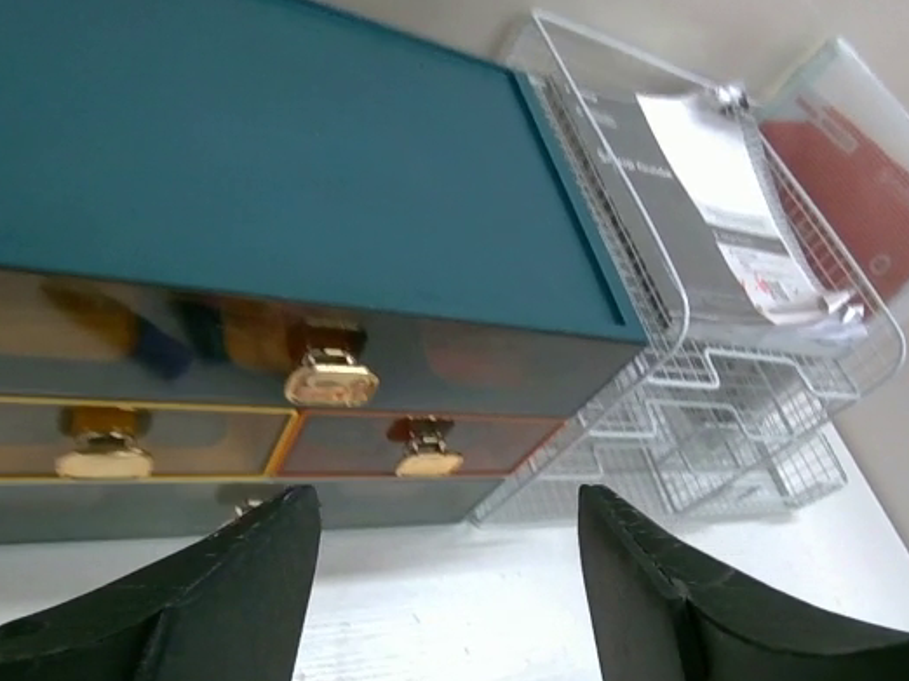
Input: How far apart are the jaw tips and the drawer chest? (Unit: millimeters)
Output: roughly 165 millimeters
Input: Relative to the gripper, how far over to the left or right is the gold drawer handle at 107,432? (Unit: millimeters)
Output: left 157 millimeters
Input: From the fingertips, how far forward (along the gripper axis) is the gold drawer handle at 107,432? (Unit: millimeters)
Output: roughly 108 millimeters
